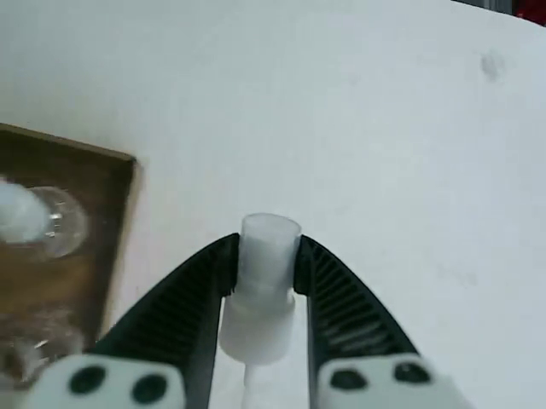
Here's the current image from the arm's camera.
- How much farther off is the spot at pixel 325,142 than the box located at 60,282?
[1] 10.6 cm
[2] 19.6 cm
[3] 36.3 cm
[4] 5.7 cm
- [4]
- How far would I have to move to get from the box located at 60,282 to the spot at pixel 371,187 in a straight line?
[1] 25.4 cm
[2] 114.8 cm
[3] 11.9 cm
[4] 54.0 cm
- [1]
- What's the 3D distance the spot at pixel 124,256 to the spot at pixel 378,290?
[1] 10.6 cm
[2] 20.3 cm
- [2]
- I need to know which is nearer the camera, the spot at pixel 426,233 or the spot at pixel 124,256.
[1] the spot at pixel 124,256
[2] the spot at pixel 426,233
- [1]
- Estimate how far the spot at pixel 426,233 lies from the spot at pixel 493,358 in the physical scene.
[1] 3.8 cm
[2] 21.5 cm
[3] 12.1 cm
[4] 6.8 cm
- [3]
